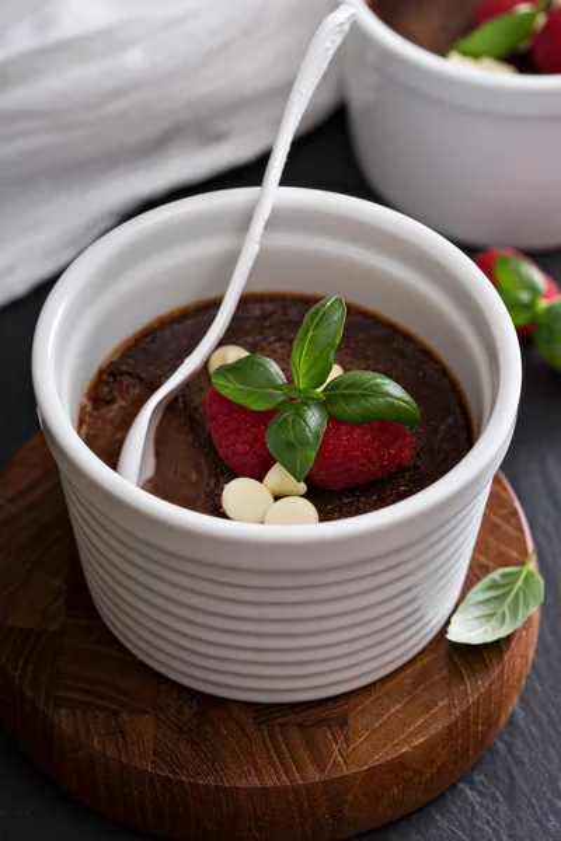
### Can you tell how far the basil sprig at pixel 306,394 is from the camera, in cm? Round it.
About 37 cm.

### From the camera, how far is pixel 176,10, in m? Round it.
Maybe 0.49 m.

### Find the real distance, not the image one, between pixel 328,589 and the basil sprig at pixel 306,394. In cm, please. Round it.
It's about 4 cm.

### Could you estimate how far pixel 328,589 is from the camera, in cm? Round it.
Around 36 cm.

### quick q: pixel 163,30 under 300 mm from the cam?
nope

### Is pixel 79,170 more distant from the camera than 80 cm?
nope

